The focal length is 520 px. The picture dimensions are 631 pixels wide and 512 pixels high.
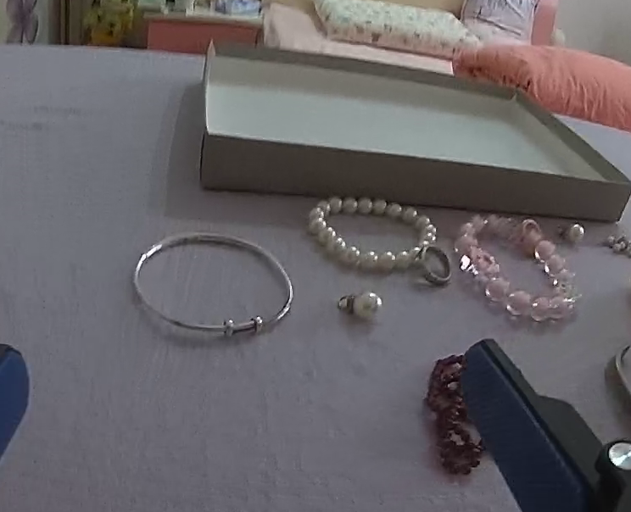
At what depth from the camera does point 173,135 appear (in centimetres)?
34.8

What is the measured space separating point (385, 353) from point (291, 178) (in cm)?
12.5

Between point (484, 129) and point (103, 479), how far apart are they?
447 millimetres

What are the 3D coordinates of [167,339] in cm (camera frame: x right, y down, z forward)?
(-5.9, 3.4, 20.3)

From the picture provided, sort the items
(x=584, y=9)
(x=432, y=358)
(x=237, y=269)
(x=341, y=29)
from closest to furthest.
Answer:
(x=432, y=358), (x=237, y=269), (x=341, y=29), (x=584, y=9)

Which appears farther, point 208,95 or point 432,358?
point 208,95

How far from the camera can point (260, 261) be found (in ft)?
0.84

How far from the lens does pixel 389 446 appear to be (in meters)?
0.18

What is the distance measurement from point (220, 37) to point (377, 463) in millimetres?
1975

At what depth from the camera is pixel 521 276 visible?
28.7cm

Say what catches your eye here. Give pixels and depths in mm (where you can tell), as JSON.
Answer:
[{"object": "thin silver bangle", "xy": [212, 286]}, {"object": "shallow grey tray", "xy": [384, 178], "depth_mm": 309}, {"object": "pearl bracelet", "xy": [368, 230]}, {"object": "pink bead bracelet", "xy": [517, 277]}]

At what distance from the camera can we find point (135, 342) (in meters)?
0.20

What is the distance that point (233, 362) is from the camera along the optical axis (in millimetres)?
201

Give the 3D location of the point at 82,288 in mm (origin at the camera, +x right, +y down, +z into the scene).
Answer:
(-102, 16, 214)

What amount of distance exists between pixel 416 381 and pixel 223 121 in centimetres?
25.0

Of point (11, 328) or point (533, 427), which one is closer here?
point (533, 427)

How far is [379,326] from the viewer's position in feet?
0.77

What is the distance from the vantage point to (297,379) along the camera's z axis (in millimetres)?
201
